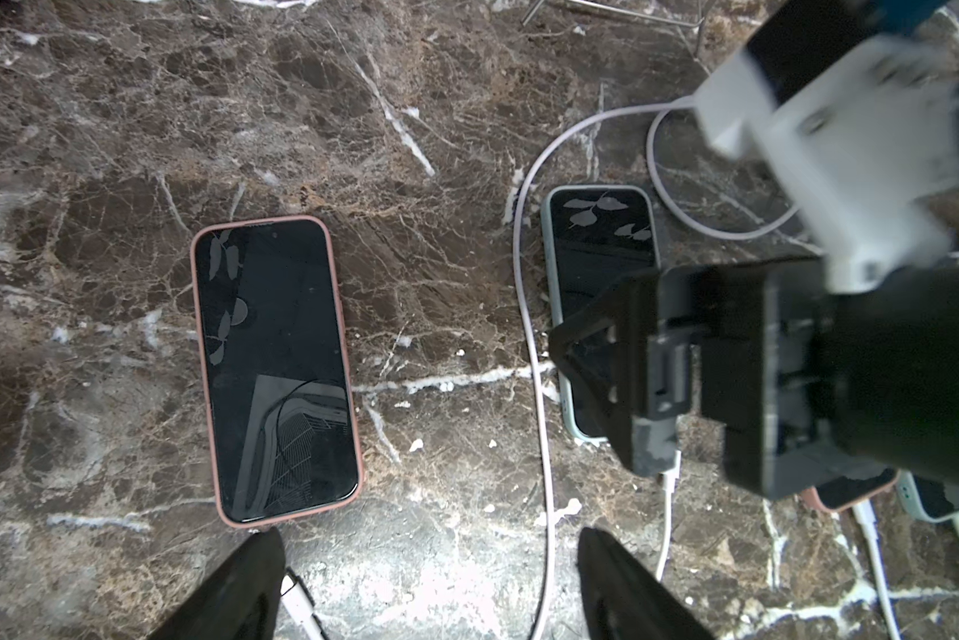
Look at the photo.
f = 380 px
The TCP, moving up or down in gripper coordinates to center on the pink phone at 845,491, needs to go 0.110 m down.
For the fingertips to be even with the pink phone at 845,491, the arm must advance 0.113 m.
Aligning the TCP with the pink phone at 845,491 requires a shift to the right.
